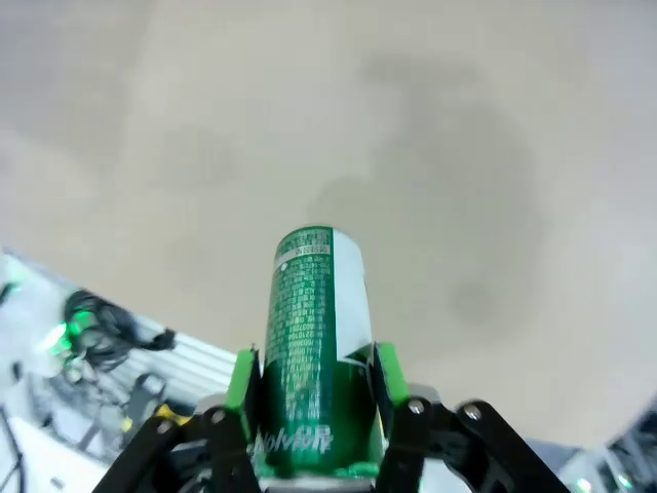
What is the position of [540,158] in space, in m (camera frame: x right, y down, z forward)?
(0.186, -0.085, 0.278)

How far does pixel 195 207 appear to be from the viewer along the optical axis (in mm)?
326

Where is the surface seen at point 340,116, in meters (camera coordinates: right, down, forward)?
(0.010, -0.112, 0.283)

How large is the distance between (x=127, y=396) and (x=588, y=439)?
32.31 inches

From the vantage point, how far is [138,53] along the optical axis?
26.9 centimetres

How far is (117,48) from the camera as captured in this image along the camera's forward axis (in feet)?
0.874

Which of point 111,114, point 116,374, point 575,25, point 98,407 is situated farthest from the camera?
point 98,407

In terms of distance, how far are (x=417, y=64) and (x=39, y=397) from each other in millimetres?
1100

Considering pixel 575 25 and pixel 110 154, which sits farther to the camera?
pixel 110 154

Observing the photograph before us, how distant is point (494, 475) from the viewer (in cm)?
8.1

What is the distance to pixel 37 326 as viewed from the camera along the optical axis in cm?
50.6

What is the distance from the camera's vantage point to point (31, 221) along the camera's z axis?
1.143ft

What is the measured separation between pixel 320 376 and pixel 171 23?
307 mm

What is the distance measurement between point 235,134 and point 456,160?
18.6 centimetres

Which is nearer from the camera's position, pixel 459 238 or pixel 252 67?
pixel 252 67

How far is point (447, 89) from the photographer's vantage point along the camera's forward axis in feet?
0.871

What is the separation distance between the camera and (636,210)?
0.926 feet

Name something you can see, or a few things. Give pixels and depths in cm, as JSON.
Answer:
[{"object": "can", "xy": [311, 349], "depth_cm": 13.3}]
